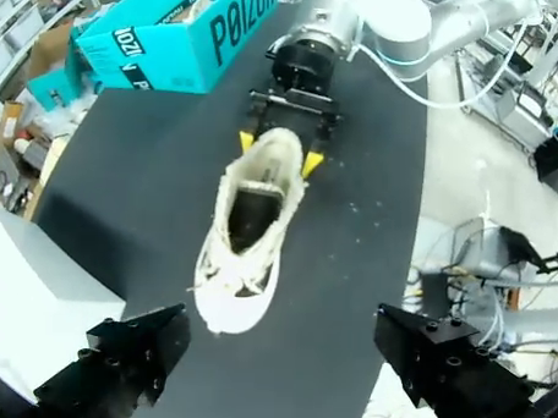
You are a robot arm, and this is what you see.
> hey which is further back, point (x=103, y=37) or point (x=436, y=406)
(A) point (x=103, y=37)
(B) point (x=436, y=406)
(A) point (x=103, y=37)
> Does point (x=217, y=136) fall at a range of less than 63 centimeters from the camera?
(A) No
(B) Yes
(B) Yes
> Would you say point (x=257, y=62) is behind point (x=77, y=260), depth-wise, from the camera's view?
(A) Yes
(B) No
(A) Yes
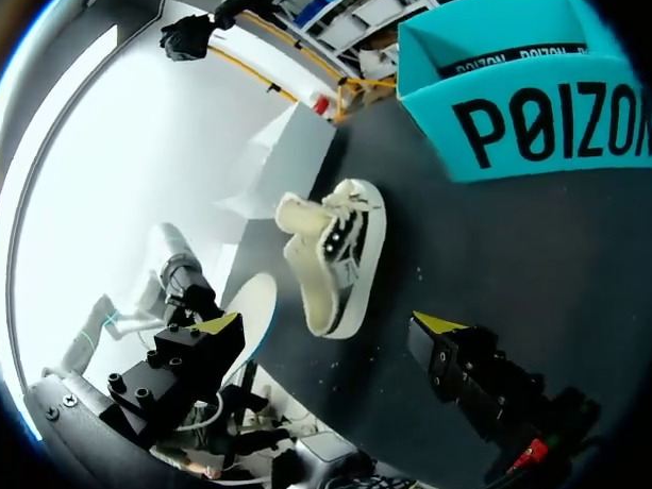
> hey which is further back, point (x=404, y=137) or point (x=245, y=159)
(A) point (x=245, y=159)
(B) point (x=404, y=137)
(A) point (x=245, y=159)
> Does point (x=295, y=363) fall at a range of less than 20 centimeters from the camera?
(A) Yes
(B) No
(B) No
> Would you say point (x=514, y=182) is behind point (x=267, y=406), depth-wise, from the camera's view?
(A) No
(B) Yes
(A) No
